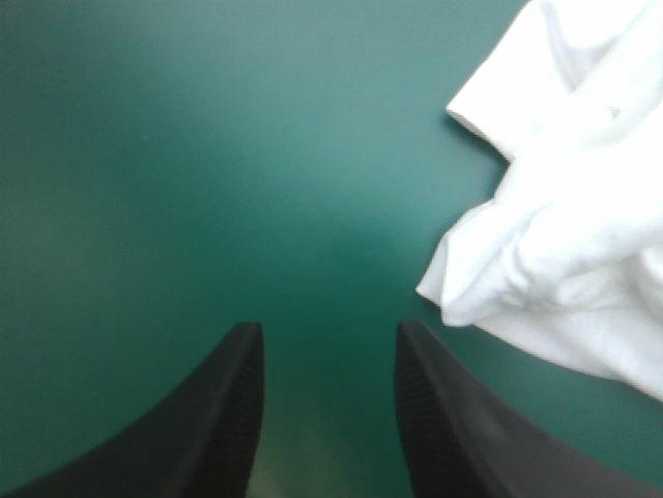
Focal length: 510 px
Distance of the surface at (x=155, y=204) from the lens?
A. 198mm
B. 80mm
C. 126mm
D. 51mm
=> A. 198mm
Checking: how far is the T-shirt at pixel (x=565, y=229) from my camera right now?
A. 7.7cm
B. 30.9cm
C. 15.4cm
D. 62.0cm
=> C. 15.4cm
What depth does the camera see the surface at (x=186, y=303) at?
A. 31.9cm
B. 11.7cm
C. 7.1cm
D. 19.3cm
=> D. 19.3cm
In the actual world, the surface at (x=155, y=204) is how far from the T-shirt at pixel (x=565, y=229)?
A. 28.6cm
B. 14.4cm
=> B. 14.4cm
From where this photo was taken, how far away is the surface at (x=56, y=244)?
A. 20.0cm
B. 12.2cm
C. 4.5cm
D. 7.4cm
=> A. 20.0cm
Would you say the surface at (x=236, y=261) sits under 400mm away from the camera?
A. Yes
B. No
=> A. Yes
